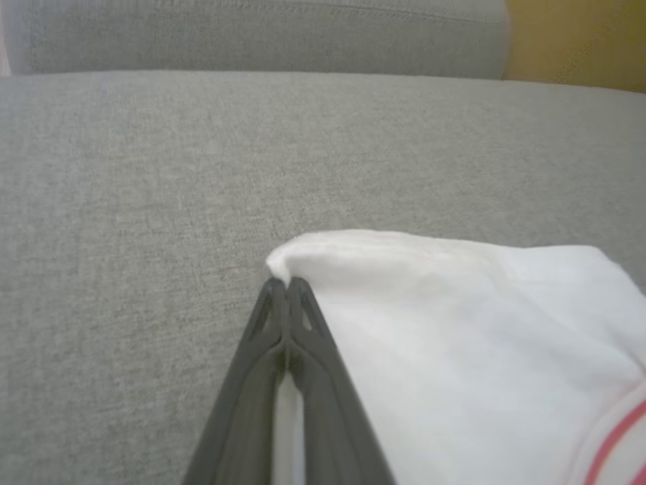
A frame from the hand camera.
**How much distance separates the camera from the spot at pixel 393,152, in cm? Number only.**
16.6

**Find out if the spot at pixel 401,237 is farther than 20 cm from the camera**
no

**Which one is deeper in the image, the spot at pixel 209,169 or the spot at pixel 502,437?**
spot at pixel 209,169

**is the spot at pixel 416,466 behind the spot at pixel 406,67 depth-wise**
no

